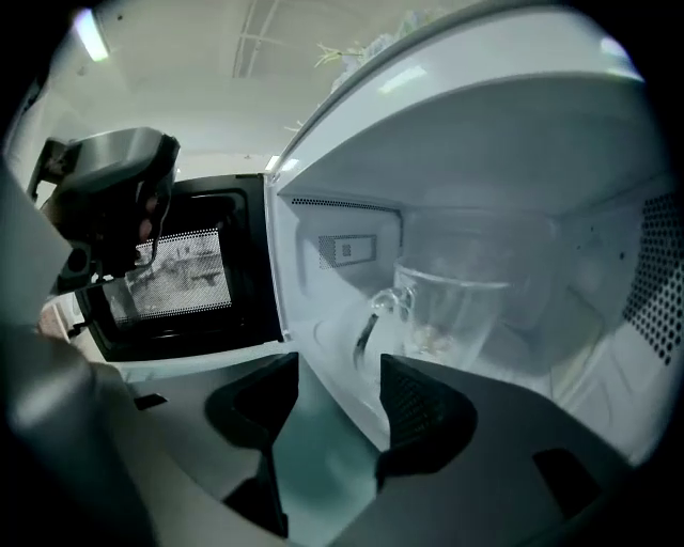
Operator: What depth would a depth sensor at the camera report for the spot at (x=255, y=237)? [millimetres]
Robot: About 188 mm
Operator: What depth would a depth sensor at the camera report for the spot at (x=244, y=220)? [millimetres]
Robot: About 175 mm
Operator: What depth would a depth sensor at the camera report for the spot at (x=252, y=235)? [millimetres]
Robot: About 185 mm
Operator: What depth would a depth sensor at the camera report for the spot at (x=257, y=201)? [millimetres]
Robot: About 172 mm
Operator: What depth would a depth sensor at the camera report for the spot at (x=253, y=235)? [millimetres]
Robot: About 186 mm
